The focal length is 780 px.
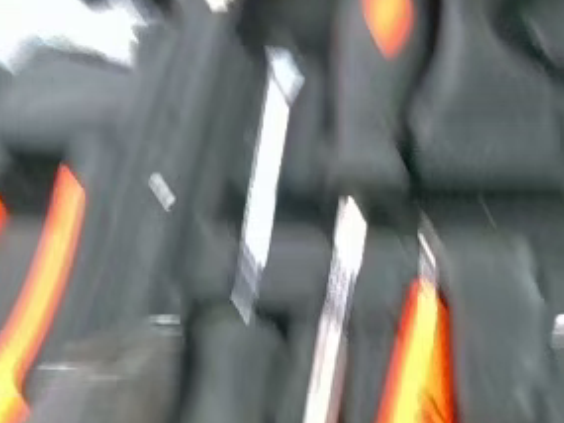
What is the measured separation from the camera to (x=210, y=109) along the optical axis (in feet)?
0.713

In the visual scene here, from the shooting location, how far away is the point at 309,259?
18.2cm

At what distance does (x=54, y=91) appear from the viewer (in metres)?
0.236

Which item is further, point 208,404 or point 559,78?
point 559,78

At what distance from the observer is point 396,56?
8.45 inches

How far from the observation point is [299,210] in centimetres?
19.9

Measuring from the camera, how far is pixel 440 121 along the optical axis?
0.649ft

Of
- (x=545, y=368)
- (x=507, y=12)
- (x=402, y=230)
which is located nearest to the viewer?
(x=545, y=368)

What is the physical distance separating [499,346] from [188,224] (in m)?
0.080

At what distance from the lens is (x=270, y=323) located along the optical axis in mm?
176

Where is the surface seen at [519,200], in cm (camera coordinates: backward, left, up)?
(-19.3, -5.9, 0.3)

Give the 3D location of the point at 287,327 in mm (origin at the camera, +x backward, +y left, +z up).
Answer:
(-175, -1, -26)

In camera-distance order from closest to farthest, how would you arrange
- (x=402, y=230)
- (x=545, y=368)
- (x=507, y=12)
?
(x=545, y=368), (x=402, y=230), (x=507, y=12)

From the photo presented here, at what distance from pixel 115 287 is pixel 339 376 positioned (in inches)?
2.18

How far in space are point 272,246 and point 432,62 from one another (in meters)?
0.071

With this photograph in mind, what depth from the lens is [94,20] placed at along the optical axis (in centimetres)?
25.6

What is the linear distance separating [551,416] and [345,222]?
0.066 meters

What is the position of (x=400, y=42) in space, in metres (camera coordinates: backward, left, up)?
(-0.218, -0.032, 0.046)

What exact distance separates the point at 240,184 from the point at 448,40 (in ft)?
0.226

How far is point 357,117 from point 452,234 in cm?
4.0

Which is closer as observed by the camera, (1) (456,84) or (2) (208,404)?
(2) (208,404)

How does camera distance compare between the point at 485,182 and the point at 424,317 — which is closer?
the point at 424,317

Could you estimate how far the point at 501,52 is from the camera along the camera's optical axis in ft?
0.687
